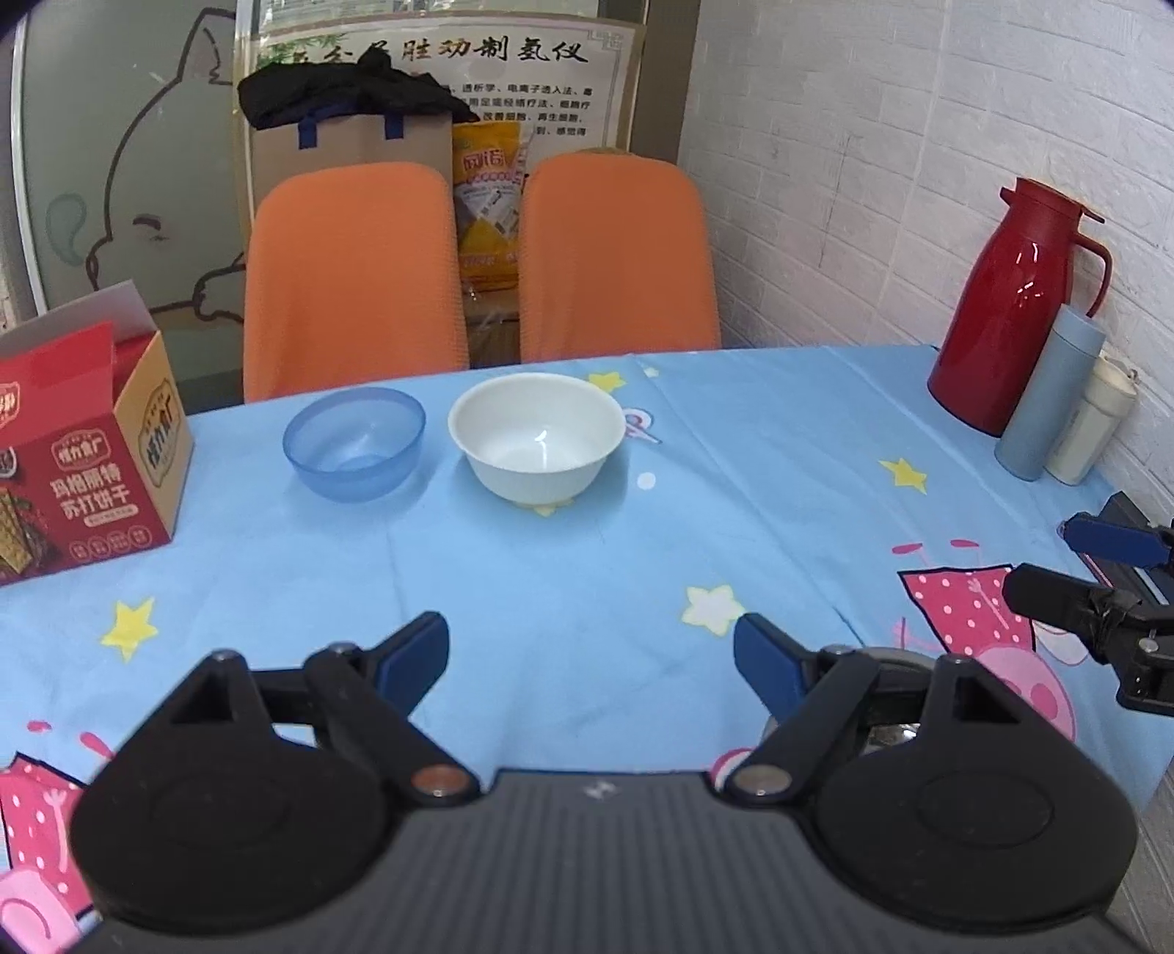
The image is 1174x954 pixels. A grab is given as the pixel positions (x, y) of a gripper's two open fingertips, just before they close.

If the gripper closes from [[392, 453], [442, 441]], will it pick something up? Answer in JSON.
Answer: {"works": true}

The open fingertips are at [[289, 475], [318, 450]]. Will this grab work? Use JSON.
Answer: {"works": false, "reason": "too_narrow"}

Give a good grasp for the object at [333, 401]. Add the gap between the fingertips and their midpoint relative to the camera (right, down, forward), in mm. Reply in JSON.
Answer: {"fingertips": [[387, 447], [440, 440]], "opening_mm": 38, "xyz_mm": [-134, -32, 366]}

